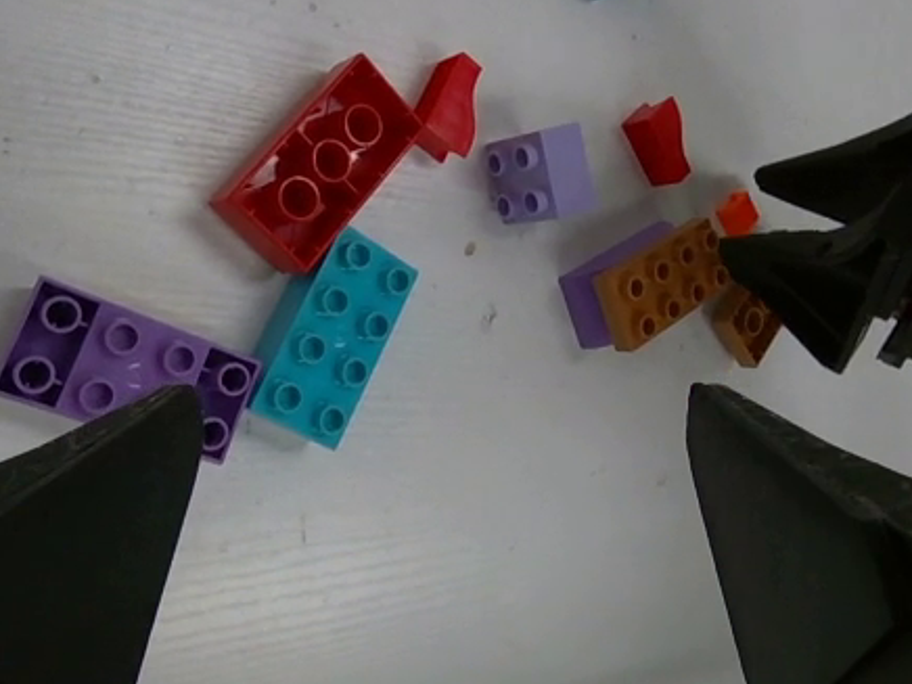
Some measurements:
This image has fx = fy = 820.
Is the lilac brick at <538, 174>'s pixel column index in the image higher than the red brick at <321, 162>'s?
Yes.
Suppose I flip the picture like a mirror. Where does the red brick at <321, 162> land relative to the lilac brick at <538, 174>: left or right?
Right.
